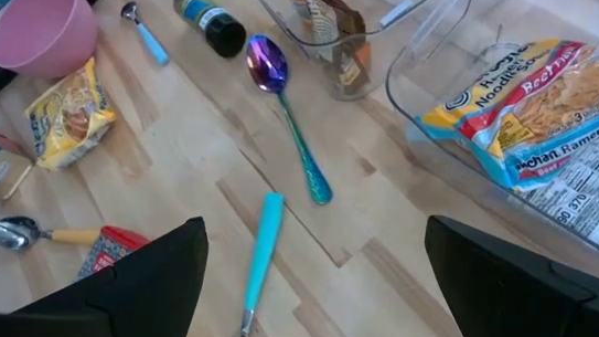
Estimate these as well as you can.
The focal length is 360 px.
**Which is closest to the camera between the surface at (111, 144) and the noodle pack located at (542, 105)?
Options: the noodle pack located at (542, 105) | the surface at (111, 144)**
the noodle pack located at (542, 105)

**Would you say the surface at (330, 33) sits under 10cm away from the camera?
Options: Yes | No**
No

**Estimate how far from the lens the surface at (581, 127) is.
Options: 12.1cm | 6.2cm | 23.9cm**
23.9cm

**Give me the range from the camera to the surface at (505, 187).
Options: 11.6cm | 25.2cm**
25.2cm

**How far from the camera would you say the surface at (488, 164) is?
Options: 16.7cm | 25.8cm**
25.8cm

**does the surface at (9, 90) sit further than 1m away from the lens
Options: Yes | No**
No

